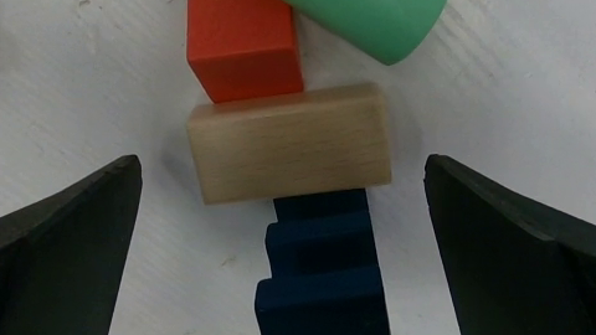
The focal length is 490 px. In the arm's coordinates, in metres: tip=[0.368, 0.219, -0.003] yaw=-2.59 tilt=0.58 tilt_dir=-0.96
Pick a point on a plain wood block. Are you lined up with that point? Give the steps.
Plain wood block: at (320, 140)
Spot straight below the gripper: (286, 154)
Offset right in the picture: about 0.009 m
Offset up in the picture: about 0.006 m
Picture right, in the arm's axes = (cos(yaw), sin(yaw)) = (cos(-2.59), sin(-2.59)) = (-0.852, -0.524)
Picture up, in the arm's axes = (-sin(yaw), cos(yaw)) = (0.524, -0.852)
Move = offset right * picture right + offset up * picture up = 0.009 * (-0.852, -0.524) + 0.006 * (0.524, -0.852) = (-0.005, -0.010) m
Target = tip + move = (0.368, 0.219) + (-0.005, -0.010) = (0.363, 0.209) m
Length of the move = sqrt((-0.005)^2 + (-0.010)^2) = 0.011 m
Lined up (within 0.02 m)? 0.011 < 0.02, so yes
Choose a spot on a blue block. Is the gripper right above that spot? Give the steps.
Blue block: at (323, 323)
Spot straight below the gripper: (286, 154)
Offset right in the picture: about 0.010 m
Offset up in the picture: about -0.022 m
Picture right, in the arm's axes = (cos(yaw), sin(yaw)) = (cos(-2.59), sin(-2.59)) = (-0.852, -0.524)
Picture up, in the arm's axes = (-sin(yaw), cos(yaw)) = (0.524, -0.852)
Move = offset right * picture right + offset up * picture up = 0.010 * (-0.852, -0.524) + (-0.022) * (0.524, -0.852) = (-0.020, 0.014) m
Target = tip + move = (0.368, 0.219) + (-0.020, 0.014) = (0.348, 0.233) m
Length of the move = sqrt((-0.020)^2 + 0.014^2) = 0.024 m
Lined up (within 0.02 m)? 0.024 >= 0.02, so no
